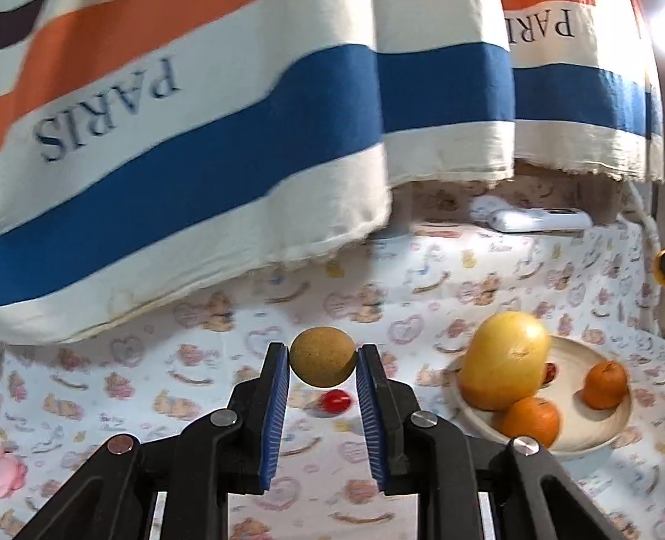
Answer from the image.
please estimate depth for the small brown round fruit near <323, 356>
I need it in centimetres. 11.7 cm
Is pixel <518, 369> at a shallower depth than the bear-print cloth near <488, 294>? yep
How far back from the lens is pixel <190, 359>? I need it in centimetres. 28.8 cm
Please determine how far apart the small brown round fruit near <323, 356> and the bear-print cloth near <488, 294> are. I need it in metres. 0.275 m
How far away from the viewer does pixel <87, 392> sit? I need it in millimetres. 262 mm
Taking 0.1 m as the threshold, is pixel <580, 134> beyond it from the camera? yep
